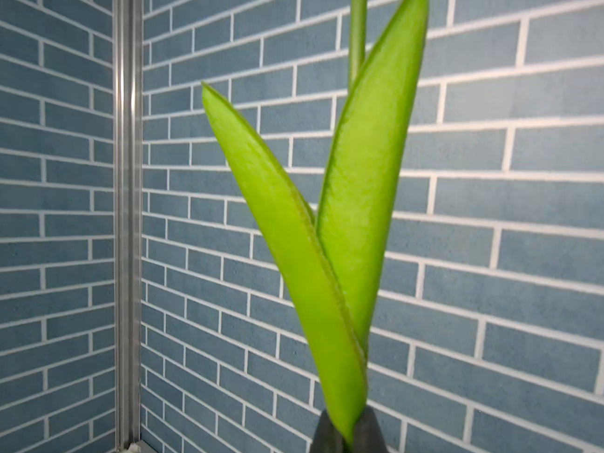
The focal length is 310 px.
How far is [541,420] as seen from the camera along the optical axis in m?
0.245

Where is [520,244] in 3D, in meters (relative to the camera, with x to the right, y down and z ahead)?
(0.193, 0.015, 0.254)

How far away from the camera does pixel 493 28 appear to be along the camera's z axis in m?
0.265

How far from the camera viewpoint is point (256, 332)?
18.28 inches

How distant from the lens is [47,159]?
549 mm

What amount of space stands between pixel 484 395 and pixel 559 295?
0.111 meters

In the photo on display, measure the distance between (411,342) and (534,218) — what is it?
0.163m

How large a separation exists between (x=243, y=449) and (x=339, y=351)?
52.2 cm

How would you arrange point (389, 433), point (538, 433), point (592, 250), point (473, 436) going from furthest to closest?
point (389, 433) > point (473, 436) > point (538, 433) > point (592, 250)

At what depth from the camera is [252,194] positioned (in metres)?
0.078

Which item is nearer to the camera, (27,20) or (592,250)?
(592,250)

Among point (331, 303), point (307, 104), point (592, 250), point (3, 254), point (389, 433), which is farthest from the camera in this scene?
point (3, 254)

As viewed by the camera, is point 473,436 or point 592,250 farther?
point 473,436

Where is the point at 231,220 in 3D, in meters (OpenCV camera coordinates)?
(-0.102, -0.007, 0.488)

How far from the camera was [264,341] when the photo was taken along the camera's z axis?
1.498ft

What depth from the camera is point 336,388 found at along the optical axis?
7.7cm

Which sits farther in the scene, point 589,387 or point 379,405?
point 379,405

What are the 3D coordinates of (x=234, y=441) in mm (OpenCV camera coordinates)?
(-104, 320, 504)

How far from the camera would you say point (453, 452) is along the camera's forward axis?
0.954 feet

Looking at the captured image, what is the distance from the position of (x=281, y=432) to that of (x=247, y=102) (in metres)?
0.438

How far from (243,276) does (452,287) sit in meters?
0.298

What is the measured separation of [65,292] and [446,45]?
66.3cm

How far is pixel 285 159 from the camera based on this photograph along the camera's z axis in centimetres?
42.0
